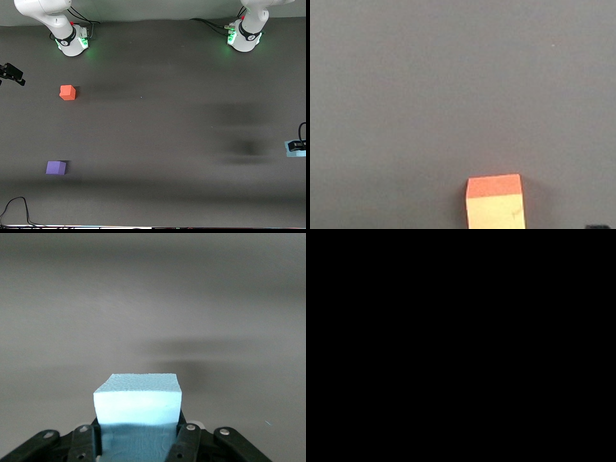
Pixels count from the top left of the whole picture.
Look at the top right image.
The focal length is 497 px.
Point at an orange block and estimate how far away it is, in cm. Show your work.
Pixel: (496, 213)
Opposite edges: (467, 216), (524, 211)
Apparent size = √((524 − 467)² + (216 − 211)²) = 57 px
Actual size ≈ 6.2 cm
Depth = focal length × actual size ÷ apparent size = 497 × 6.2 ÷ 57 = 54.1 cm
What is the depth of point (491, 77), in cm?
57.2
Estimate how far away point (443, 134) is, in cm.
58.5
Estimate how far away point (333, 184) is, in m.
0.603
